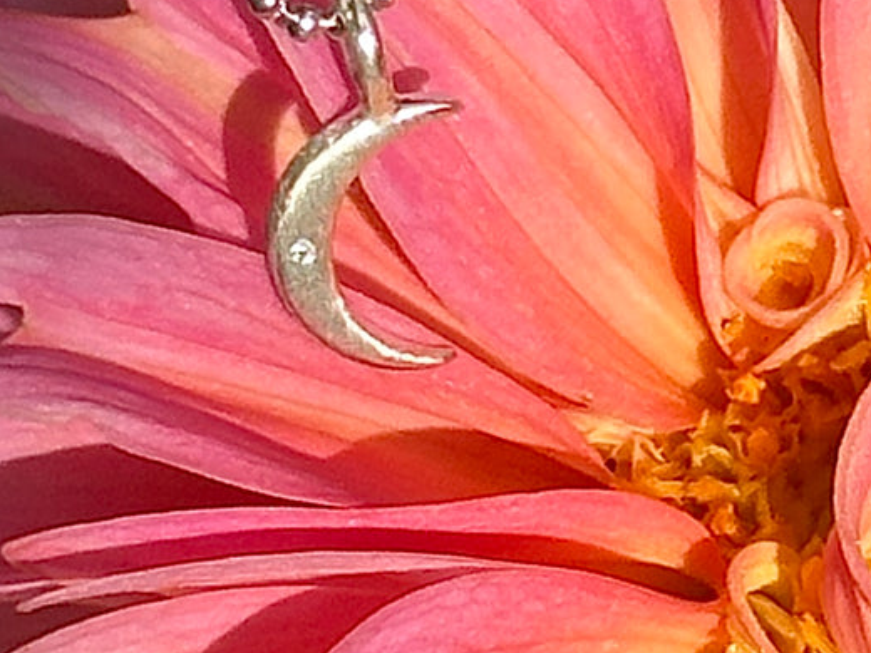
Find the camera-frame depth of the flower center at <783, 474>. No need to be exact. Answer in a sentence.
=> The depth of the flower center at <783, 474> is 207 millimeters.
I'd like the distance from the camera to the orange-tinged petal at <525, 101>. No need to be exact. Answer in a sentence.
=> Along the camera's viewing axis, the orange-tinged petal at <525, 101> is 196 millimeters out.
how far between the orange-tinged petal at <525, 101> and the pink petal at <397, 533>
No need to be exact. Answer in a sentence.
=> The distance of the orange-tinged petal at <525, 101> from the pink petal at <397, 533> is about 25 millimeters.
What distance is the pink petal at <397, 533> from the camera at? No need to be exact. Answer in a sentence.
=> The pink petal at <397, 533> appears at a camera distance of 190 millimeters.
